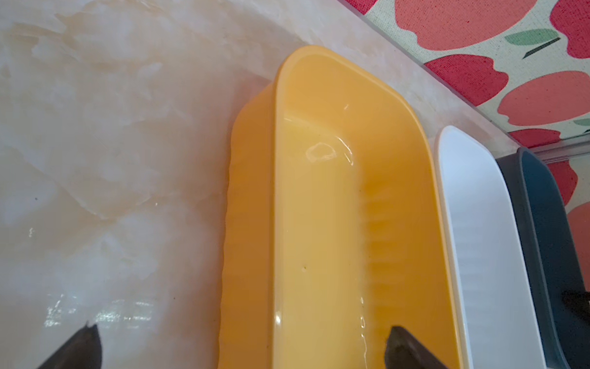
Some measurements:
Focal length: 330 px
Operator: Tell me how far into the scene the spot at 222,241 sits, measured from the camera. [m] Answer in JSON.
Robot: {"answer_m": 0.206}
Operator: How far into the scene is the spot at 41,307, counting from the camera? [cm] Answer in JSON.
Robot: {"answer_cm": 13.4}
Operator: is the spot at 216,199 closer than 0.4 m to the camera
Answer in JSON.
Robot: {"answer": true}
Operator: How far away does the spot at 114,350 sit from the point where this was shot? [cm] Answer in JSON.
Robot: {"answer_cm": 15.3}
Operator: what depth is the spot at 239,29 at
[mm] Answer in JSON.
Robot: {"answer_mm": 246}
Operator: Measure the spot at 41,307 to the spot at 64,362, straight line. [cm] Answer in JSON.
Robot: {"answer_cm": 8.5}
